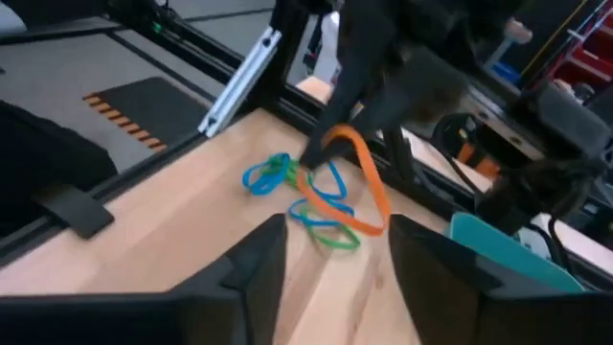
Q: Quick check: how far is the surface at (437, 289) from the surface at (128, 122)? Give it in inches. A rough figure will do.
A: Around 66 in.
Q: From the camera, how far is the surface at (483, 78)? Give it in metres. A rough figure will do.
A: Approximately 0.15 m.
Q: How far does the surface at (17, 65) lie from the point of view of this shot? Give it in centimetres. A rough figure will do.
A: Close to 148 cm.
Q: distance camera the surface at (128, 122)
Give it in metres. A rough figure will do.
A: 1.48 m, roughly.
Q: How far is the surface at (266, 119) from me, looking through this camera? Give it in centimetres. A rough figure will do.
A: It's about 43 cm away.
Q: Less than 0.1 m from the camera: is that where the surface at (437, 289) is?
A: Yes.
